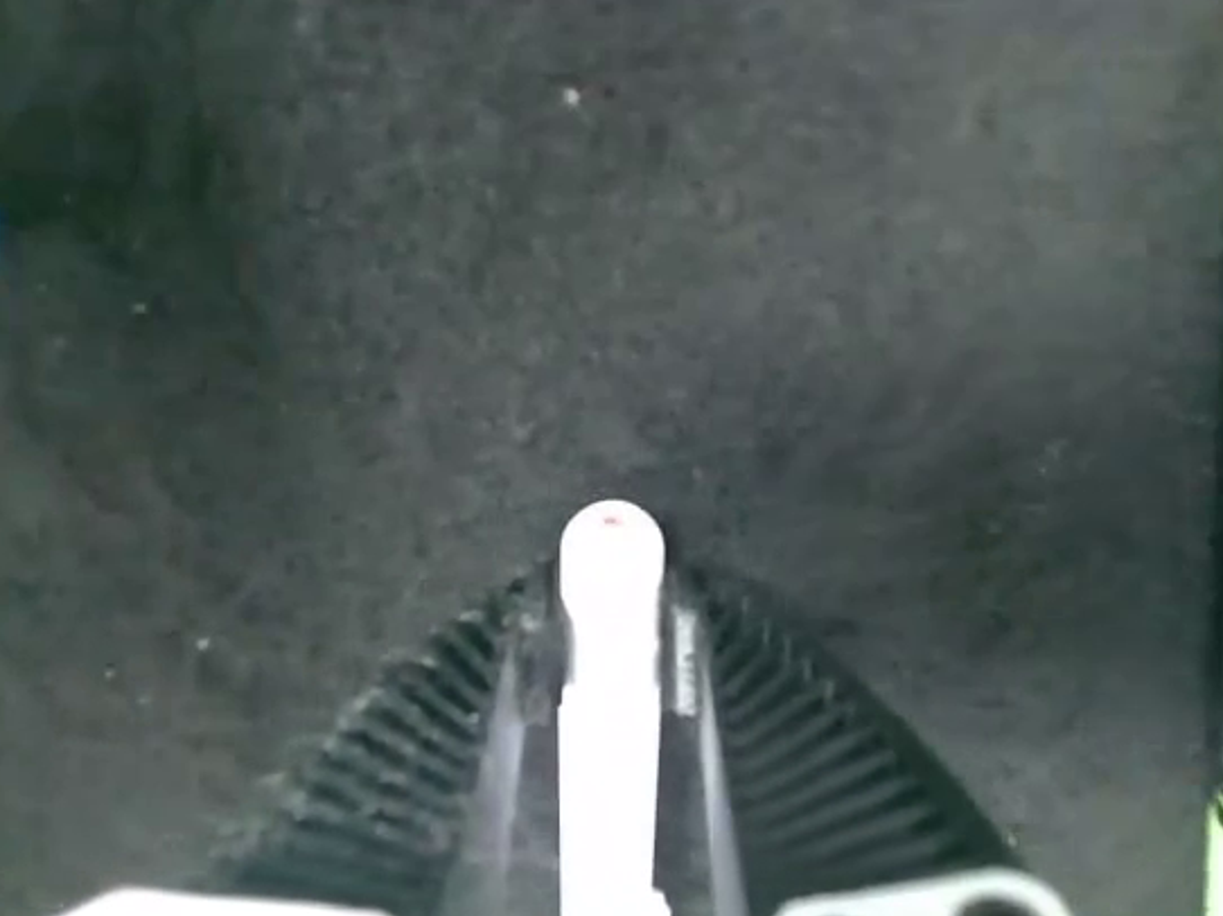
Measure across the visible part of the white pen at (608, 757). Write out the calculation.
Real size ≈ 1.3 cm
Edge pixels: (557, 759), (657, 757)
Size in the image = √((657 − 557)² + (759 − 757)²) = 100 px
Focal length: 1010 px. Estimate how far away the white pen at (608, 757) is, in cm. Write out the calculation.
Distance from the camera = focal length × real size ÷ size in the image = 1010 × 1.3 ÷ 100 = 13.1 cm
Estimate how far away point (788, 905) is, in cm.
8.2
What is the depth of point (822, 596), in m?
0.121
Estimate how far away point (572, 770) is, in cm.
13.4
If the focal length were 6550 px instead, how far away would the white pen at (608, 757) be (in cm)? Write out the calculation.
Distance from the camera = focal length × real size ÷ size in the image = 6550 × 1.3 ÷ 100 = 85.2 cm
